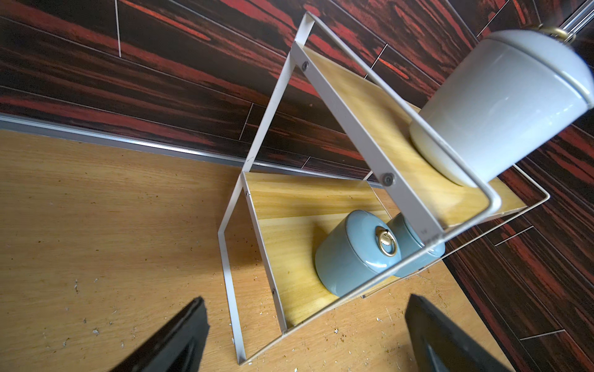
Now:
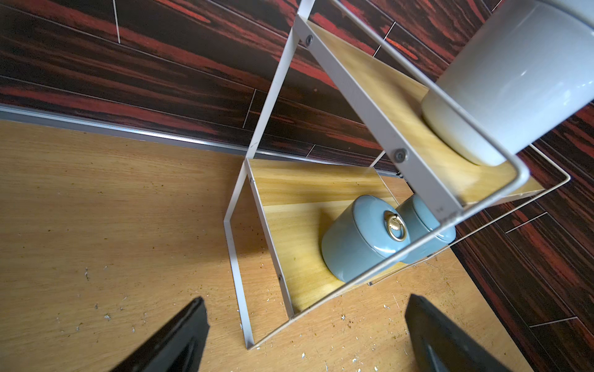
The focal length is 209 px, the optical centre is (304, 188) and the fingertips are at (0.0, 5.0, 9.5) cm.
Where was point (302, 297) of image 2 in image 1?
[295, 311]
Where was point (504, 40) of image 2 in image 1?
[482, 75]
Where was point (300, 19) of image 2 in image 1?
[297, 46]
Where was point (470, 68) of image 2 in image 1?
[455, 95]
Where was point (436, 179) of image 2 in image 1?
[420, 203]
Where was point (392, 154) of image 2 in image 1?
[380, 178]
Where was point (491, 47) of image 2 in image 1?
[471, 80]
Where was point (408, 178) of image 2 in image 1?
[395, 200]
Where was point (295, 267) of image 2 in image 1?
[289, 280]
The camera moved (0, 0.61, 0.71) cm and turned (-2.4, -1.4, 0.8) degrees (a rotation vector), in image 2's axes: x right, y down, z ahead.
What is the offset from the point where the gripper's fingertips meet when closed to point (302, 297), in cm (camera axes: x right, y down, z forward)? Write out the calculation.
Same point in image 1: (295, 311)
Lens distortion: small
Corrected for the turn = (295, 311) rotated by (2.4, 1.4, -0.8) degrees = (302, 299)
Disparity in y = 299 - 297 = 2 px, too small to triangulate
Estimated depth ≈ 21.4 cm
Right of the camera ≈ -0.2 cm
Down from the camera ≈ 10.5 cm
From the fingertips = (right, down, depth) - fingertips = (-0.2, 10.5, 21.4) - (0.0, 5.0, 9.5) = (-0.2, 5.5, 11.9) cm
Between the fingers? no
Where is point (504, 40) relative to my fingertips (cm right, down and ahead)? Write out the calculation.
Same point in image 1: (482, 75)
Lens distortion: small
Corrected for the turn = (482, 75) rotated by (2.4, 1.4, -0.8) degrees = (494, 58)
Disparity in y = 58 - 40 = 18 px
Pixels from centre = 58 - 188 = -130 px
Depth = (focal length × move down - pixels from centre × move ahead) / disparity = (209 × 0.61 - (-130) × 0.71) / 18 = (127.49 - (-92.3)) / 18 = 219.79 / 18 = 12.2 cm
Right of the camera ≈ 11.7 cm
Down from the camera ≈ -8.1 cm
From the fingertips = (right, down, depth) - fingertips = (11.7, -8.1, 12.2) - (0.0, 5.0, 9.5) = (11.7, -13.1, 2.7) cm
Between the fingers? no
